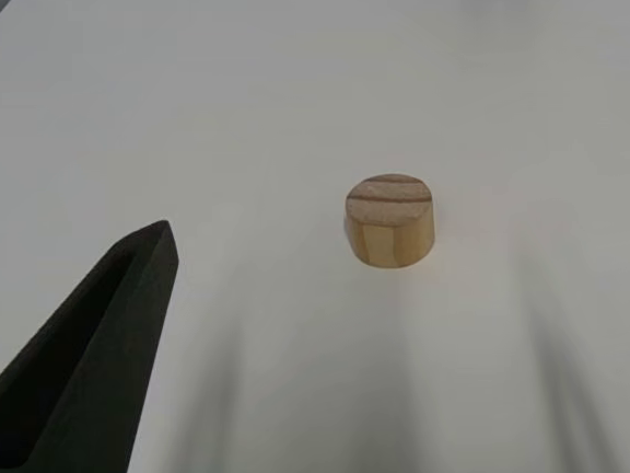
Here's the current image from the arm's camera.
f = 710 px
[request] teleop here, will the wooden block fit between the pads at 2 centimeters open?
A) No
B) Yes
[reply] A
